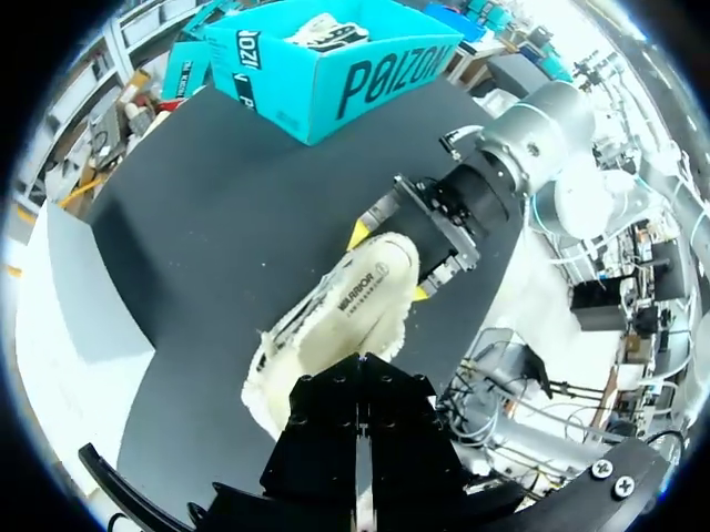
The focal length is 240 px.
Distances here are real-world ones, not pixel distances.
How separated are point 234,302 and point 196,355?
3.44 inches

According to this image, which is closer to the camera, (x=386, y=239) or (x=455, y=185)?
(x=455, y=185)

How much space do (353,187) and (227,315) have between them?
9.12 inches

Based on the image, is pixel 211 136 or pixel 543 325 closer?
pixel 211 136

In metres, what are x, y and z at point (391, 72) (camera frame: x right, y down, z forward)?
(0.045, -0.301, 0.256)

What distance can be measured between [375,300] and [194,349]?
229 mm

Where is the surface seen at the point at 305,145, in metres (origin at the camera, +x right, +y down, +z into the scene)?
(-0.081, -0.185, 0.301)

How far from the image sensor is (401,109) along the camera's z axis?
1.187 ft

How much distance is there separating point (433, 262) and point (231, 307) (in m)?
0.244

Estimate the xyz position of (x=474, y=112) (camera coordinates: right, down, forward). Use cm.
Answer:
(27.9, -39.4, 43.0)

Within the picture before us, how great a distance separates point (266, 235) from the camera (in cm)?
27.0

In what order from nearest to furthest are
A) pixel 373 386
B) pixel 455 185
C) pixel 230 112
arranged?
pixel 373 386
pixel 455 185
pixel 230 112

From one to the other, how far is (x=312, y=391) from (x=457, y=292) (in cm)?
29.1

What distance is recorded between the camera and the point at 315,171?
11.75 inches

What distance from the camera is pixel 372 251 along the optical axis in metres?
0.248

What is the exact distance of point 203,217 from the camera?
0.822ft

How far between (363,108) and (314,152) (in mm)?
113

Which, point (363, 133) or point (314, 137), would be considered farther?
point (363, 133)

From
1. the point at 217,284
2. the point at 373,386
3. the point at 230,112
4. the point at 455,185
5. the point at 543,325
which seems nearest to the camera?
the point at 373,386

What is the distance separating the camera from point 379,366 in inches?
4.03

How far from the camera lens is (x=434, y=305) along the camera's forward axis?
31.0 cm

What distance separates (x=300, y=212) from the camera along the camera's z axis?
0.933 feet

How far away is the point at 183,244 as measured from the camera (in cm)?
23.8
